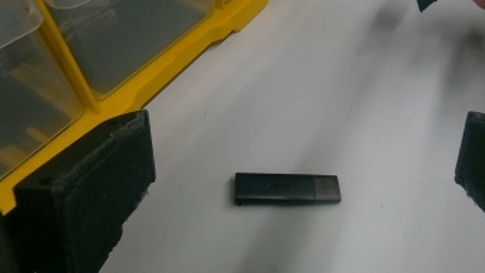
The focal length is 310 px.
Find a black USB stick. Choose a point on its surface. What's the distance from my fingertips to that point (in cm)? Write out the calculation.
Where the fingertips would meet: pixel (303, 121), depth ~ 11.4 cm
Black USB stick: pixel (286, 188), depth ~ 17.8 cm
Forward = object depth - fingertip depth = 17.8 - 11.4 = 6.4 cm
Right of the fingertips ~ -0.4 cm
Down from the fingertips ~ 4.3 cm
Distance = sqrt(forward**2 + right**2 + down**2) = sqrt(6.4**2 + (-0.4)**2 + 4.3**2) = 7.7 cm
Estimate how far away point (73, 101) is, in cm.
16.1
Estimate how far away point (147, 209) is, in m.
0.171
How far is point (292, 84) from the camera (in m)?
0.243
